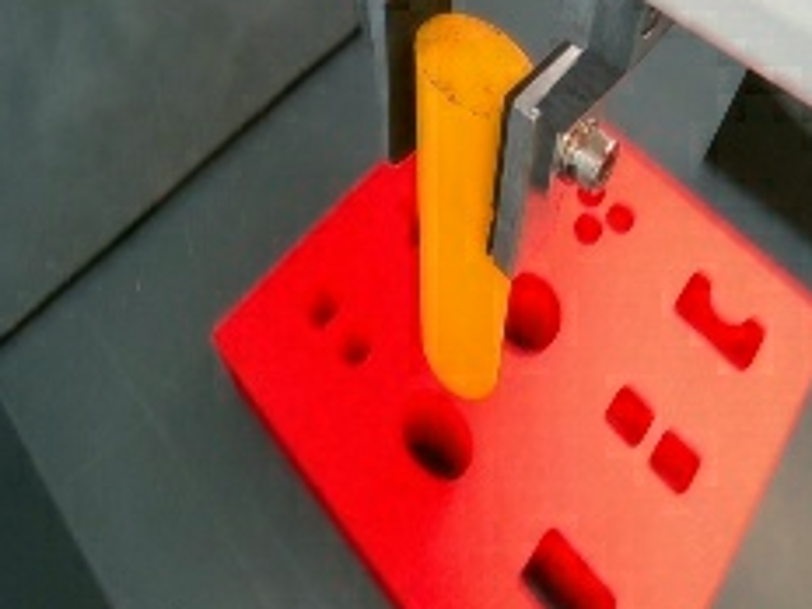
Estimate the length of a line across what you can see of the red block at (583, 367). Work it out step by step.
Physical size ≈ 22.8 cm
Endpoints: (382, 582), (718, 225)
Apparent size = √((718 - 382)² + (582 - 225)²) = 490 px
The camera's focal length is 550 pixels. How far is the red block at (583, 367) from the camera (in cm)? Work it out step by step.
Distance = focal length · physical size / apparent size = 550 · 22.8 / 490 = 25.6 cm
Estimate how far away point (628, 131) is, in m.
0.399
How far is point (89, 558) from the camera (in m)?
0.273
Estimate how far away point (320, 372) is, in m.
0.264
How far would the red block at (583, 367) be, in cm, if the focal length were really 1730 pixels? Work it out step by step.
Distance = focal length · physical size / apparent size = 1730 · 22.8 / 490 = 80.5 cm
